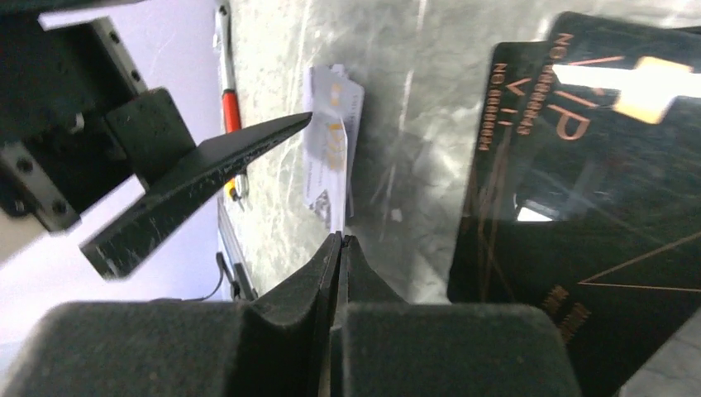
1. Depth order question: does point (683,79) come after point (94,147) going away from the camera?
No
2. Give me the depth of point (541,98). [cm]
8.8 cm
3. Estimate how far from the lens point (674,190) is. [cm]
6.7 cm
4. Could you check which is nearer to the camera, point (460,25) or point (394,59)?
Point (460,25)
5. Tell me the distance between the camera and point (47,250). [cm]
59.5 cm
6. How far apart are point (674,190) and point (47,250) in real space, point to point, in cm?
78.9 cm
